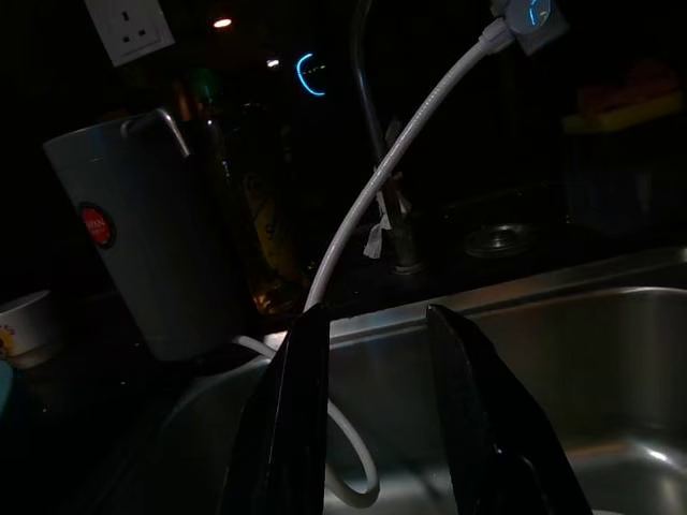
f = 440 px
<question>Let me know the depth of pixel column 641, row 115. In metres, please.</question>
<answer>About 0.37 metres from the camera.</answer>
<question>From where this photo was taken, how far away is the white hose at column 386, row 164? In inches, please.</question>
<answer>Estimated at 13 inches.</answer>
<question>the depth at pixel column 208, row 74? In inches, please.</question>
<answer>Around 17 inches.</answer>
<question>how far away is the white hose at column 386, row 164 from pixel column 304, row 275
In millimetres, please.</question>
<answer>About 207 millimetres.</answer>
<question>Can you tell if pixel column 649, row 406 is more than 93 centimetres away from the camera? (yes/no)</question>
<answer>No.</answer>
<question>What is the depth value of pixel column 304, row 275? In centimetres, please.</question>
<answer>Looks like 50 centimetres.</answer>
